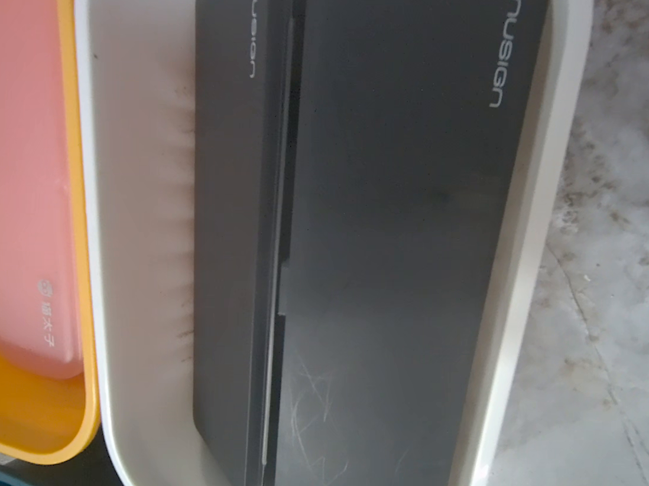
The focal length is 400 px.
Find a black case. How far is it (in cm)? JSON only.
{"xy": [422, 23], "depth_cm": 11.3}
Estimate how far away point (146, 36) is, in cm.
15.2
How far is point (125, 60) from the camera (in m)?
0.15
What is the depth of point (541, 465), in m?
0.20
